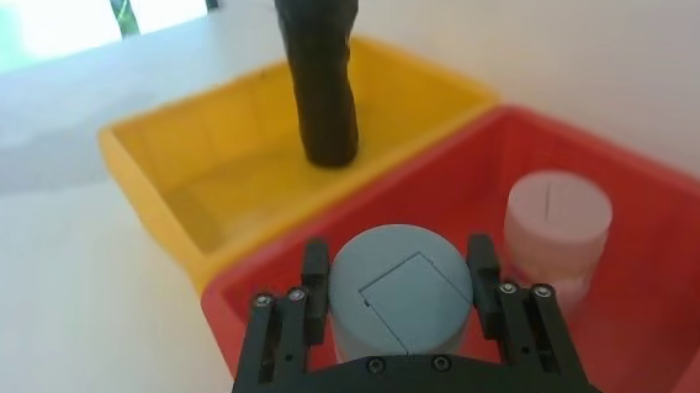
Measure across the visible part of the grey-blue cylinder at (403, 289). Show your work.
True size: about 4.5 cm
Opposite edges: (329, 295), (472, 284)
Size in pixels = sqrt((472 - 329)^2 + (295 - 284)^2) = 143 px
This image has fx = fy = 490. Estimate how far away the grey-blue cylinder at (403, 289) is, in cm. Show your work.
Distance = focal length * true size / size in pixels = 490 * 4.5 / 143 = 15.4 cm
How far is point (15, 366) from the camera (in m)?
0.282
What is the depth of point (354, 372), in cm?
11.0
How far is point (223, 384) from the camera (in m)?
0.262
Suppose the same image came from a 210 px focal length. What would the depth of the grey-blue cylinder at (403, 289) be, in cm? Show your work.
Distance = focal length * true size / size in pixels = 210 * 4.5 / 143 = 6.6 cm
